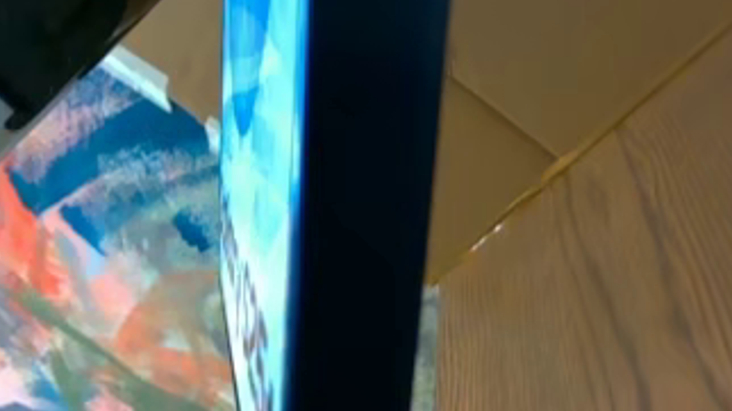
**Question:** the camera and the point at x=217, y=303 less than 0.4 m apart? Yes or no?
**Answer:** no

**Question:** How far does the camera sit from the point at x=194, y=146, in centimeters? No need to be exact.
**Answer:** That's 89 cm.

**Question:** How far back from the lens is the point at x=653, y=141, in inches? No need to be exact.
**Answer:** Roughly 28 in from the viewpoint.

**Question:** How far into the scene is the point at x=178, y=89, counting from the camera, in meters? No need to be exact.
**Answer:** It's roughly 0.84 m from the lens.

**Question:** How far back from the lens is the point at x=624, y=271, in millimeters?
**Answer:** About 627 mm.

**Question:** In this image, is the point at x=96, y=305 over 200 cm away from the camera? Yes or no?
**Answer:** no

